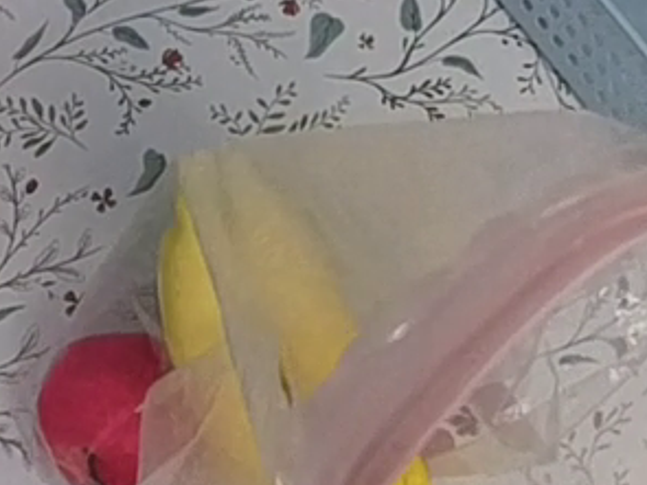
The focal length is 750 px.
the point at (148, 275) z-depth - 37 cm
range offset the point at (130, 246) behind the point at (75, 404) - 7 cm
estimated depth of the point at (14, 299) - 35 cm
